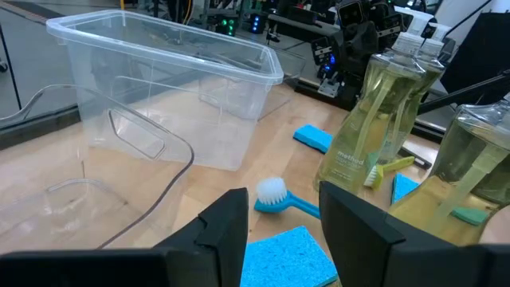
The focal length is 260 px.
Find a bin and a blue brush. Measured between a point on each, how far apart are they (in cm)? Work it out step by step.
Bin: at (190, 75), depth ≈ 28.4 cm
Blue brush: at (276, 198), depth ≈ 29.7 cm
Difference across the image ≈ 16.9 cm
Depth difference = 29.7 - 28.4 = 1.3 cm
Straight-line distance = sqrt(difference across the image^2 + depth difference^2) = sqrt(16.9^2 + 1.3^2) = 16.9 cm
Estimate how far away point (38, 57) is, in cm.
237.8
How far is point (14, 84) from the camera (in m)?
1.885
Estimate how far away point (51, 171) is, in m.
0.288
